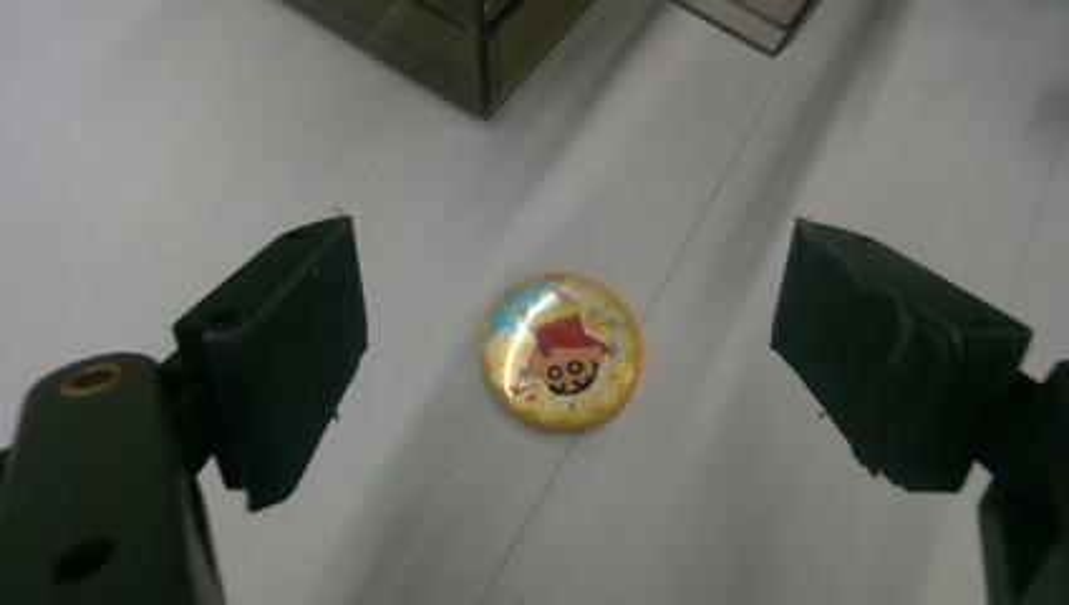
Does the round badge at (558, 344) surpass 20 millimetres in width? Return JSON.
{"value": true}
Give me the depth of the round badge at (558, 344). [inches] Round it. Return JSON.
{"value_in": 6}
